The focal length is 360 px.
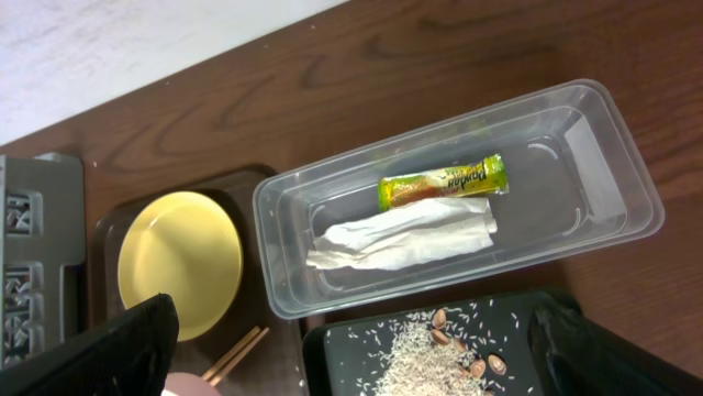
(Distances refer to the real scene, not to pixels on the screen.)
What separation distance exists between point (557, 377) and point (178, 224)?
0.485 meters

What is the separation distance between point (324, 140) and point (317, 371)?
0.879 feet

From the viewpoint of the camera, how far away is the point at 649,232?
27.5 centimetres

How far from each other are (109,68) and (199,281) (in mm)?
322

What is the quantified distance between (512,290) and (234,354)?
0.324 m

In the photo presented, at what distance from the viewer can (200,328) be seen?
1.431 feet

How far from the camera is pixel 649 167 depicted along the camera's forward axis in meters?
0.344

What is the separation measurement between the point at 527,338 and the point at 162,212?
1.527 ft

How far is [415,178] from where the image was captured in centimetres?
37.5

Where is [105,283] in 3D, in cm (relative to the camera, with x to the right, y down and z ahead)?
(-34.2, 12.2, 49.9)

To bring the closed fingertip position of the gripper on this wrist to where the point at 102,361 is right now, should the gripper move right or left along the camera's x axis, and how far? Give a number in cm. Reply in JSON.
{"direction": "left", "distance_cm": 4.7}

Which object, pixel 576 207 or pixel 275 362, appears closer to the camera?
pixel 576 207

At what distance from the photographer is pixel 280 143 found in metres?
0.461

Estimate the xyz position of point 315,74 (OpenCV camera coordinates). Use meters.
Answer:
(-0.042, -0.159, 0.464)

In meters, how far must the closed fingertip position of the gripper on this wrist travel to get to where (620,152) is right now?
0.291

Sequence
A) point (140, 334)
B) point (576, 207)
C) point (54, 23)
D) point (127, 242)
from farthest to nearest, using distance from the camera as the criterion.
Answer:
point (127, 242) > point (54, 23) > point (576, 207) > point (140, 334)

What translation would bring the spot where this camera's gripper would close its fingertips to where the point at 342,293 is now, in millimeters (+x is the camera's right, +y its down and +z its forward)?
(-7, 73, 306)

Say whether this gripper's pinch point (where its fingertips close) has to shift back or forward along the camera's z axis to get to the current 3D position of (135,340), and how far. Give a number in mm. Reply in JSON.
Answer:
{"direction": "back", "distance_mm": 17}

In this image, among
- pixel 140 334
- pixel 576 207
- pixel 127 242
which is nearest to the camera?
pixel 140 334

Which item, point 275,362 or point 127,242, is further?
point 127,242

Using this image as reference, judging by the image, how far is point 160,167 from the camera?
508mm

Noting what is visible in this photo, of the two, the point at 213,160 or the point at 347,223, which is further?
the point at 213,160

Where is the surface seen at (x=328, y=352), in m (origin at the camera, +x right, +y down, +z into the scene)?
(-0.022, 0.174, 0.398)

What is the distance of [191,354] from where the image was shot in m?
0.444

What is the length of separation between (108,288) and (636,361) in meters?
0.591

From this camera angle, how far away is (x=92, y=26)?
421mm

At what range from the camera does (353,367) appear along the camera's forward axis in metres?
0.388
